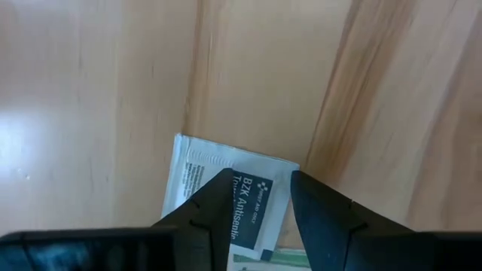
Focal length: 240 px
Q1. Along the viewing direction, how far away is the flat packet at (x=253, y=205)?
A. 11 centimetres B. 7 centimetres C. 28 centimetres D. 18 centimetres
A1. A. 11 centimetres

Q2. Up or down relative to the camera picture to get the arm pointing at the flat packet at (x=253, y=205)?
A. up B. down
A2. B. down

